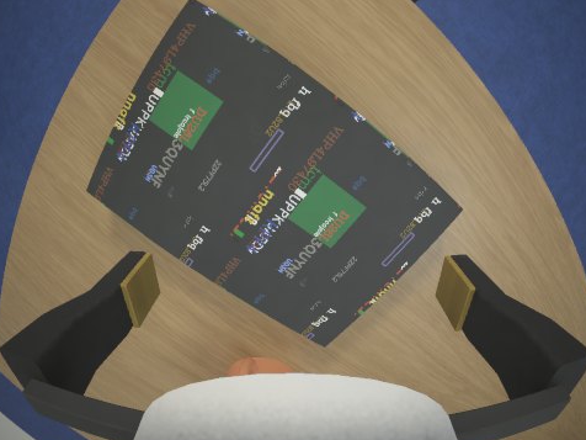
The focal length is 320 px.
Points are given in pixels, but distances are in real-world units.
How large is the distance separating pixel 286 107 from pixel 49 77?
51.35 inches

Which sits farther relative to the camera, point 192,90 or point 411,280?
point 411,280

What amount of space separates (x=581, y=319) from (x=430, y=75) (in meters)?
0.391

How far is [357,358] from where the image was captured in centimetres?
30.8

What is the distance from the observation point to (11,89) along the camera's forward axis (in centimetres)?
92.9

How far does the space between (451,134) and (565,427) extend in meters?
0.765

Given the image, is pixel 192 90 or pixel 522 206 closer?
pixel 192 90

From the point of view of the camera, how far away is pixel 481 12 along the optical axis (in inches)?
31.51

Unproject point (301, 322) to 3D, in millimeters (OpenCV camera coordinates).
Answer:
(6, 83, 252)

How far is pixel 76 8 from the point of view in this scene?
2.687 ft

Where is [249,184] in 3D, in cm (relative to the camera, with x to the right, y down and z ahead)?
(-2.9, -2.3, 20.8)

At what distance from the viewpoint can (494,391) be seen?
1.119 feet

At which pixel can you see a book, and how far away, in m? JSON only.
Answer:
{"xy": [265, 179], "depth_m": 0.207}

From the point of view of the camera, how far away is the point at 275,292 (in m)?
0.241

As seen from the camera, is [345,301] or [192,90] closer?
[192,90]

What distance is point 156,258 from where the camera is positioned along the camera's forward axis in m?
0.269

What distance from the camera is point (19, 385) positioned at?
406 mm

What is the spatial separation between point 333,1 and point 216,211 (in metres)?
0.170
